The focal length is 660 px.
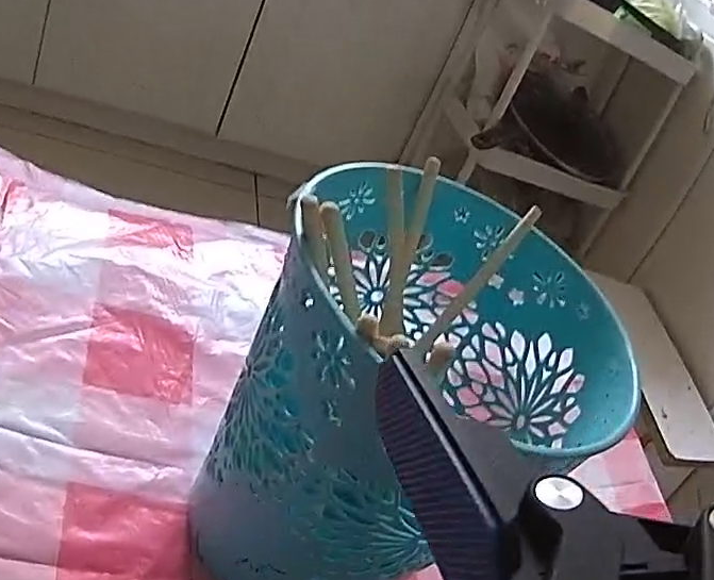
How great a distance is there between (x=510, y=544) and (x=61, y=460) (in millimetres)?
239

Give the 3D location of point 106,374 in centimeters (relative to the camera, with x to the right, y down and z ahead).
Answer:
(-12.2, 4.4, 30.8)

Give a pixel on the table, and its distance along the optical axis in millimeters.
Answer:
(67, 337), 310 millimeters

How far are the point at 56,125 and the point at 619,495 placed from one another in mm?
1172

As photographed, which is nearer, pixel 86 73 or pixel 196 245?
pixel 196 245

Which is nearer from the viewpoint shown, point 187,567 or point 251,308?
point 187,567

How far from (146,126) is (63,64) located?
0.207 metres

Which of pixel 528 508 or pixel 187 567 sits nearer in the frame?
pixel 528 508

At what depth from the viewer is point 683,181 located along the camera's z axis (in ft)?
3.572

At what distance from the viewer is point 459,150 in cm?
116.8

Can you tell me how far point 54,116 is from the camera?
1167 mm

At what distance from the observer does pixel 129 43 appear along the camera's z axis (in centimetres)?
108.7

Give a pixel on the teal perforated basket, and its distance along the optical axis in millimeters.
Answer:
(312, 497), 202 millimeters

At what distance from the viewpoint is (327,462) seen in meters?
0.191

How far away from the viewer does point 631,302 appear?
3.524 ft

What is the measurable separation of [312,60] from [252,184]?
29.1 cm

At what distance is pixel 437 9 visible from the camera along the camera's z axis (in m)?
1.148

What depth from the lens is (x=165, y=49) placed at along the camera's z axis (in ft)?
3.636

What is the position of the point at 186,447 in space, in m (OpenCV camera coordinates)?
(-0.078, 0.077, 0.303)
